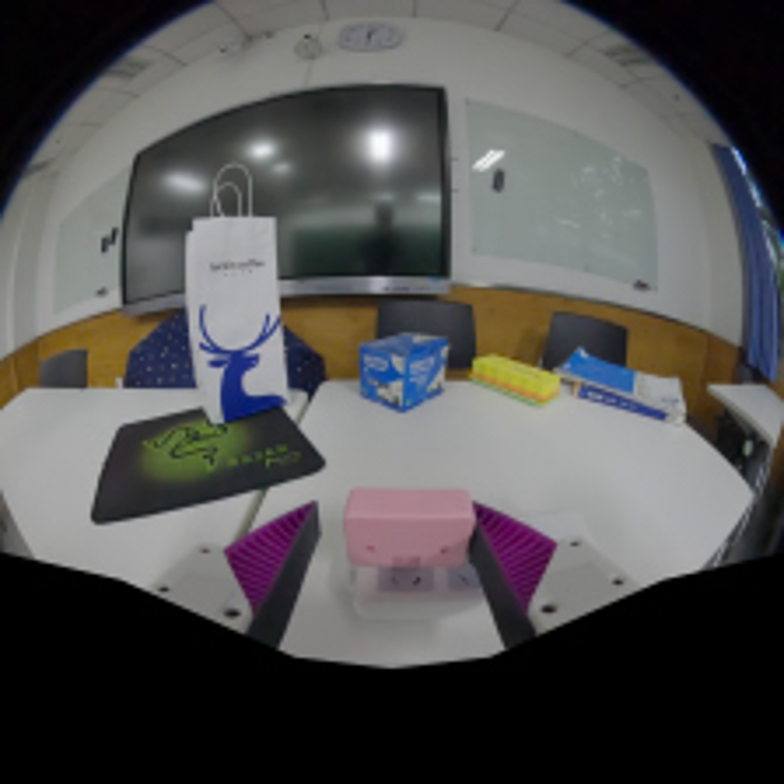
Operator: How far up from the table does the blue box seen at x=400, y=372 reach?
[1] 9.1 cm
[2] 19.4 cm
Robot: [1]
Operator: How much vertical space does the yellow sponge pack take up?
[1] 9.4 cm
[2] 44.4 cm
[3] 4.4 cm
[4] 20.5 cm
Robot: [3]
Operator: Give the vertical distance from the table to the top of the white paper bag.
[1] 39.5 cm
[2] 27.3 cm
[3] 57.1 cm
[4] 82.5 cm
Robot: [2]
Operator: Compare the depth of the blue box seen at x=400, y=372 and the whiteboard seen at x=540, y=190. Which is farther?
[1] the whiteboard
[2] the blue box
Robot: [1]
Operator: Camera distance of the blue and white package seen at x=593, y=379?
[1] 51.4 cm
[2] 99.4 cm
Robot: [1]
